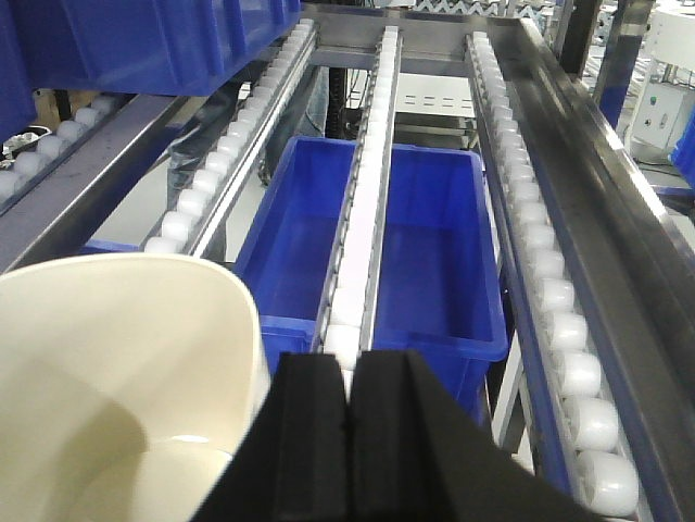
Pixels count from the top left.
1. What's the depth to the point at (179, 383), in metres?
0.266 metres
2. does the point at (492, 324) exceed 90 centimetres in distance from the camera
no
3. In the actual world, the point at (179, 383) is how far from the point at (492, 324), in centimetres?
47.7 centimetres
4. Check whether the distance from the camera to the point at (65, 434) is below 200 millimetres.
no
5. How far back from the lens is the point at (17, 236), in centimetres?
36.1 centimetres
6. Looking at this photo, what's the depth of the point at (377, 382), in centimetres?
10.2 centimetres
